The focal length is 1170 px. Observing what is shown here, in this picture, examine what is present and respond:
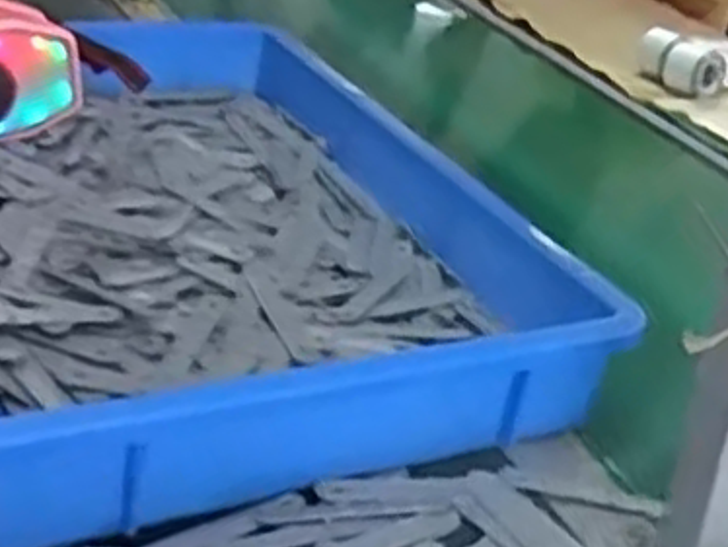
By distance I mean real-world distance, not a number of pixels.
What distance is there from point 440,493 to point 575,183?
1.386 meters

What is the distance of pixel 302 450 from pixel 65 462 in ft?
0.390

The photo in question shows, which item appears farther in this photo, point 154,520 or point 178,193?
point 178,193

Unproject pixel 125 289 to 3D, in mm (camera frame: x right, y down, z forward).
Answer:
(-133, 8, 697)

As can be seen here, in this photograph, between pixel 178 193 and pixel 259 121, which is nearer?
pixel 178 193

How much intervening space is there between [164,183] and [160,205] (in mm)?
36

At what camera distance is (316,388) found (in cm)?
56.4

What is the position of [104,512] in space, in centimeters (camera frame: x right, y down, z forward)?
(-11.2, 10.4, 55.3)

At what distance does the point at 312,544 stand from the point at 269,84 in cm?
57.9

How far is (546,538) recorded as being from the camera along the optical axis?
0.593 meters

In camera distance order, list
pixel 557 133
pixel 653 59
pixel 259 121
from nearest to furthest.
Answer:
pixel 259 121, pixel 653 59, pixel 557 133

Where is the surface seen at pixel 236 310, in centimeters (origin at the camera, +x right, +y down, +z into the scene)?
(-7.4, 2.1, 71.9)

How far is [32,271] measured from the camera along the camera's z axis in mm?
723

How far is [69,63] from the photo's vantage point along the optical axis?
884 millimetres

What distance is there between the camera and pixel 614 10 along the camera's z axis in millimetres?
1546

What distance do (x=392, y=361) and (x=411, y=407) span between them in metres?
0.038

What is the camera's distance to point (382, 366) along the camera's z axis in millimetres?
578

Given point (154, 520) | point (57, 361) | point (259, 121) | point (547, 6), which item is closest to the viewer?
point (154, 520)

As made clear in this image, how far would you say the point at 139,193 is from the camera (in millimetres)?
856

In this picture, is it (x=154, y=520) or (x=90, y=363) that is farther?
(x=90, y=363)

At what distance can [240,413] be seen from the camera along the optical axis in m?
0.549

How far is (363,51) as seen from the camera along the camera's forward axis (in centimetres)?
200.6

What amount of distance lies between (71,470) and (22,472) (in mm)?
19
